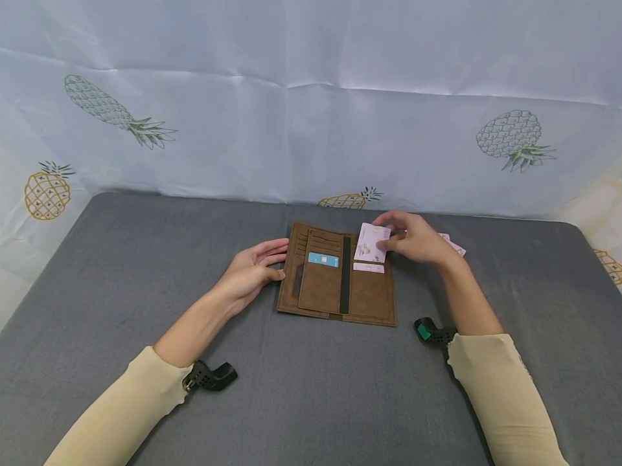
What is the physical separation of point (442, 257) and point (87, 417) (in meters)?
0.49

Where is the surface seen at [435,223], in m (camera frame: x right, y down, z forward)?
(0.262, -0.022, 0.636)

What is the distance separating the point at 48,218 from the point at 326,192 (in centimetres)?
56.4

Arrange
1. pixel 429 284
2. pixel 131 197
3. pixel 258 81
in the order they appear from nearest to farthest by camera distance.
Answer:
pixel 258 81, pixel 429 284, pixel 131 197

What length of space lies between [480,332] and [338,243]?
0.26 m

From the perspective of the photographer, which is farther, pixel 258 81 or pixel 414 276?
pixel 414 276

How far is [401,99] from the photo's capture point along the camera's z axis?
417mm

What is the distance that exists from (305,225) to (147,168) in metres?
0.32

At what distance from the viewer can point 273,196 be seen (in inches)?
23.83

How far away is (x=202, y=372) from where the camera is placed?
0.38 m

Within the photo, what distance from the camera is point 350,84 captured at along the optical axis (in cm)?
39.1

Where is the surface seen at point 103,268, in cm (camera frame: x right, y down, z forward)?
(-35.8, 6.9, 50.1)

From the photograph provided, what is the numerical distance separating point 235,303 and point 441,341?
29.8 cm

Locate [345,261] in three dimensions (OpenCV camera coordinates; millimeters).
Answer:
(62, 57, 534)

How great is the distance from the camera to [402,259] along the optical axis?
54.3 centimetres

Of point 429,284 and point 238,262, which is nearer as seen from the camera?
point 238,262

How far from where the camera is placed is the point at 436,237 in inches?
18.20

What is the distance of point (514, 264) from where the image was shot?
565 millimetres

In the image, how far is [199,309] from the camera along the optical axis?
0.39 meters

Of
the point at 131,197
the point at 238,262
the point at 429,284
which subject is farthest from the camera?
the point at 131,197

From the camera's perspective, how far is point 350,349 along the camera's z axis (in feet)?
1.48

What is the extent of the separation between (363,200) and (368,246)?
0.12m
